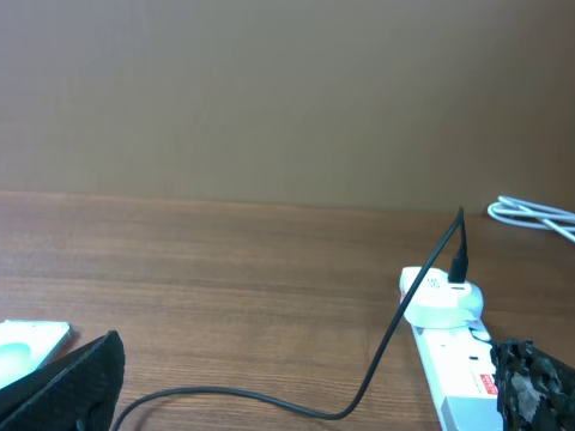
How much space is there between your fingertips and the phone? About 34.2 centimeters
